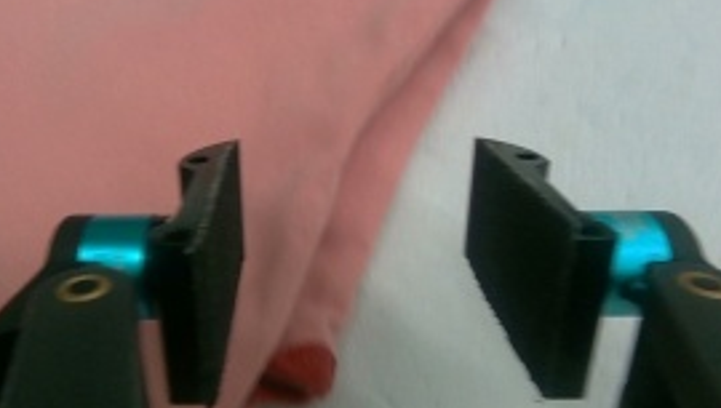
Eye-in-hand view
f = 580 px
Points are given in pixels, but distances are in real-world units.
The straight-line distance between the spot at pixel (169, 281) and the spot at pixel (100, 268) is 0.9 cm.
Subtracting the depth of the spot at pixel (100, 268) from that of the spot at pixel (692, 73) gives 12.2 cm.
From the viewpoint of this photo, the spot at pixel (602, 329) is 12.7 cm away.
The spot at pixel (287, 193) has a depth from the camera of 14.9 cm.
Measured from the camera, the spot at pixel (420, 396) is 13.0 cm away.
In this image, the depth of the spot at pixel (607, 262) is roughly 8.0 cm.
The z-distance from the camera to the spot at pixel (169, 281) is 7.5 cm.
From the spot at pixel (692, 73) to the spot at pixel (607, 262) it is 14.3 cm.
